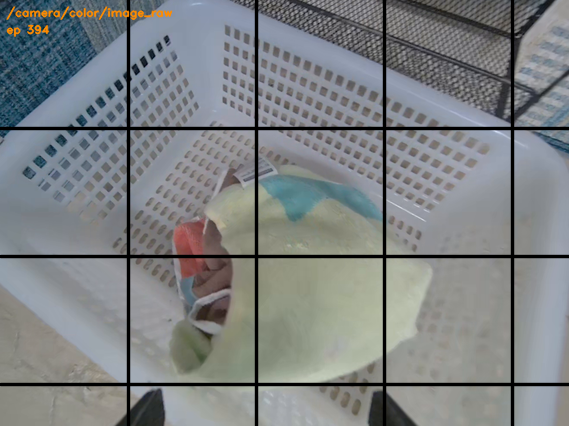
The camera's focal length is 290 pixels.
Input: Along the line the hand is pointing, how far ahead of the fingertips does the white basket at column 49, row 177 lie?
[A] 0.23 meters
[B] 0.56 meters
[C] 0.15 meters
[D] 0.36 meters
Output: C
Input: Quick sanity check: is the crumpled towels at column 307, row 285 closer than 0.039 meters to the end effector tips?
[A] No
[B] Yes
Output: A
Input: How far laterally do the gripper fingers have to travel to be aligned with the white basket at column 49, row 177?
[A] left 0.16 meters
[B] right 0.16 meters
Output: A
